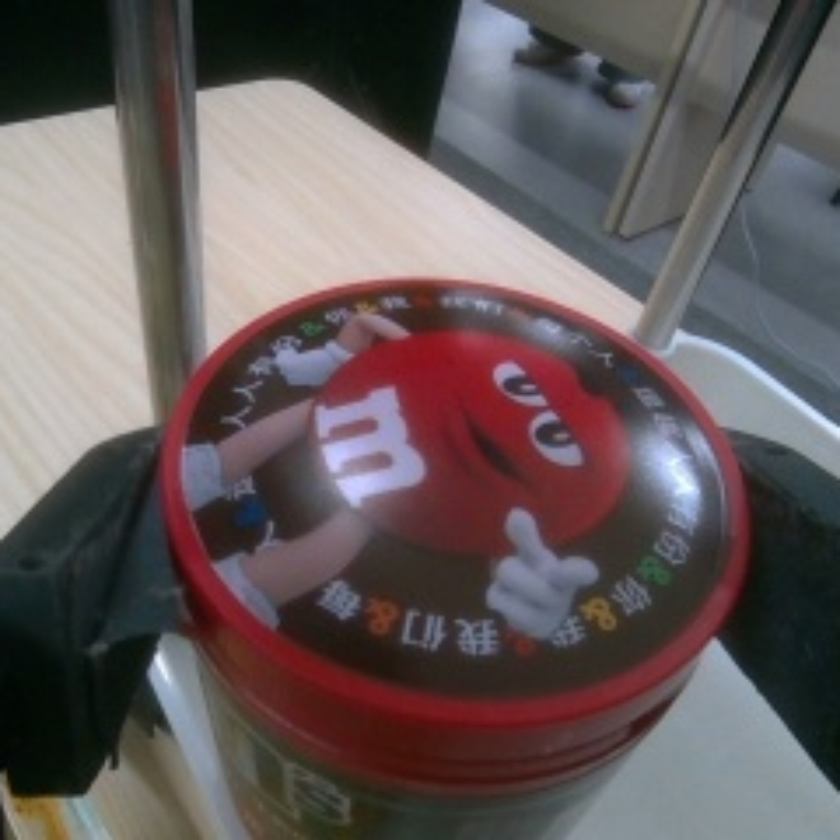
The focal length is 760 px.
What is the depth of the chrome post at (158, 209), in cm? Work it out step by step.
Actual size ≈ 1.0 cm
Edge pixels: (131, 212), (197, 207)
Apparent size = √((197 - 131)² + (212 - 207)²) = 66 px
Depth = focal length × actual size / apparent size = 760 × 1.0 / 66 = 11.5 cm
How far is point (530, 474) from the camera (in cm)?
8.0
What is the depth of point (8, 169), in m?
0.416
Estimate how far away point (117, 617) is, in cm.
7.4
